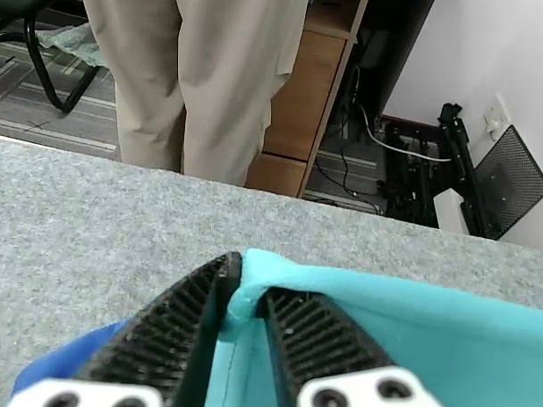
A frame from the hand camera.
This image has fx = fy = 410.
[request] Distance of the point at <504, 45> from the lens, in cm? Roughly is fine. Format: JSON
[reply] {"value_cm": 105}
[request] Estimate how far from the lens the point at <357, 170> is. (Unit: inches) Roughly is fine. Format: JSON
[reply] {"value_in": 50}
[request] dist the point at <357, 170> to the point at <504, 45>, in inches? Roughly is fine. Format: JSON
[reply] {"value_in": 20}
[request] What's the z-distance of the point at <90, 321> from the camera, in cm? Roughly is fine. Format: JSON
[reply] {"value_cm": 27}
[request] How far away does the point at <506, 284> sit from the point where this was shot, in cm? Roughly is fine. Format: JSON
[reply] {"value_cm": 32}
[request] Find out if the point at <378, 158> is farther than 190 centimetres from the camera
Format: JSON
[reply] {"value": false}
